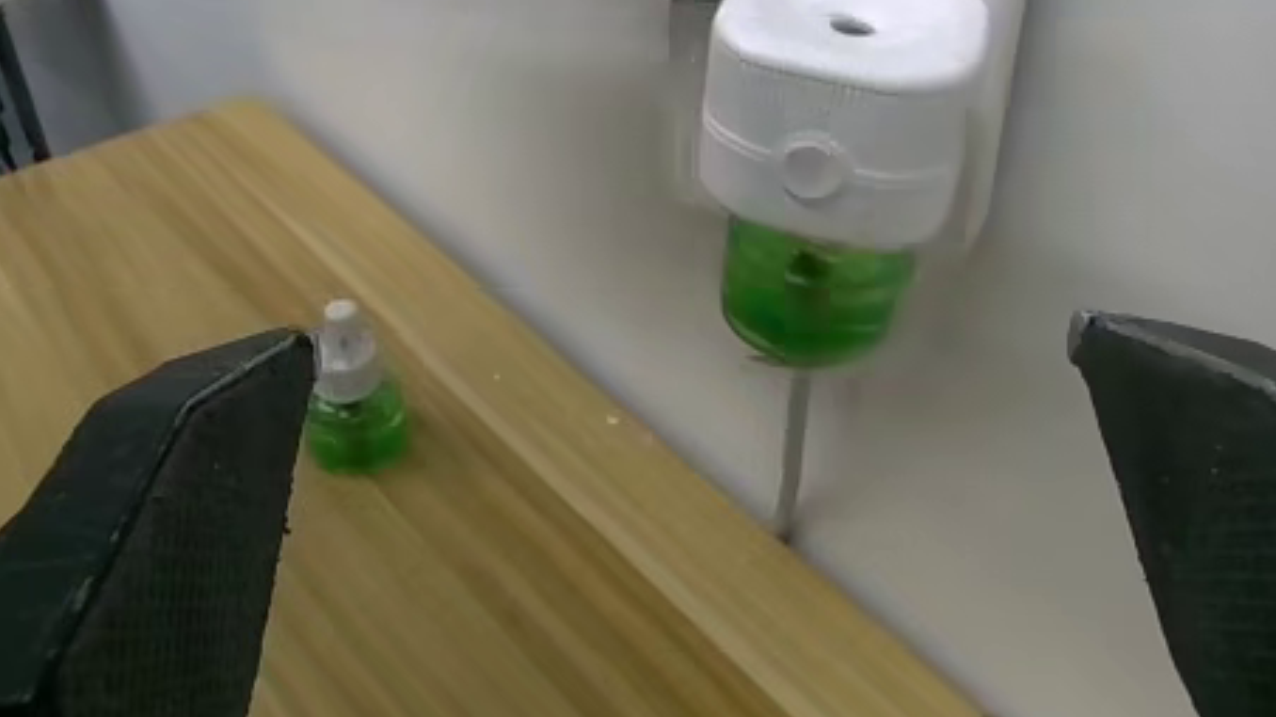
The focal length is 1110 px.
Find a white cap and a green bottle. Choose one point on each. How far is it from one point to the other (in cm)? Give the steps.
White cap: pixel (351, 368), depth: about 49.4 cm
Green bottle: pixel (814, 306), depth: about 28.0 cm
Gap across the image: about 17.0 cm
Depth gap = 49.4 - 28.0 = 21.4 cm
Straight-line distance = sqrt(gap across the image^2 + depth gap^2) = sqrt(17.0^2 + 21.4^2) = 27.3 cm
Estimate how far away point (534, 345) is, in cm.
57.0
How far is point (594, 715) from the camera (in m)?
0.41
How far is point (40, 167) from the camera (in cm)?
70.4
